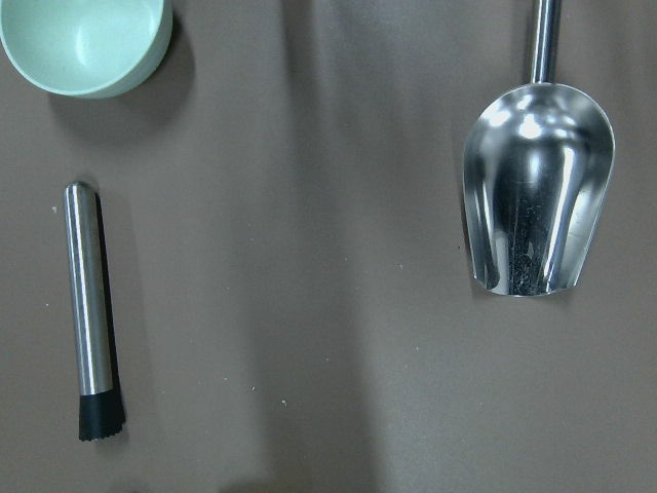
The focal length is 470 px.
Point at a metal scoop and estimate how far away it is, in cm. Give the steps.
Pixel: (534, 196)
Opposite edges: (466, 142), (613, 154)
Apparent span = sqrt((613 - 466)^2 + (154 - 142)^2) = 147 px
Physical span: about 9.3 cm
Depth = focal length * physical span / apparent span = 470 * 9.3 / 147 = 29.7 cm
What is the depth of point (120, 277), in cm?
39.7
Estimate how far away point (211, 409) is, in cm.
38.3
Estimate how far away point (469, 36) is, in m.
0.36
